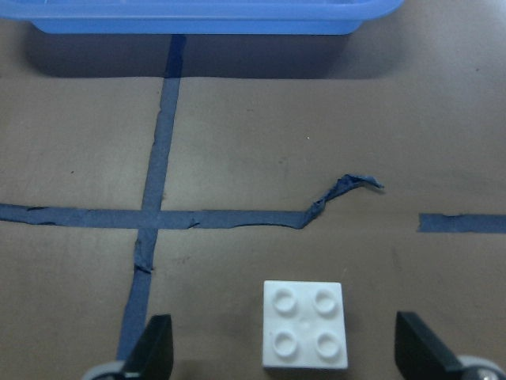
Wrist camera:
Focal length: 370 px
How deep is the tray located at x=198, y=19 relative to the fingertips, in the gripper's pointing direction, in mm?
Around 61 mm.
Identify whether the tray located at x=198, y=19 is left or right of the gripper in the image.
Left.
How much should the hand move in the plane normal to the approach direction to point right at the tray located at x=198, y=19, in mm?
Left: 44 mm and up: 149 mm.
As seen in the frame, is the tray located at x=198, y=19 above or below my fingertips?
Above.
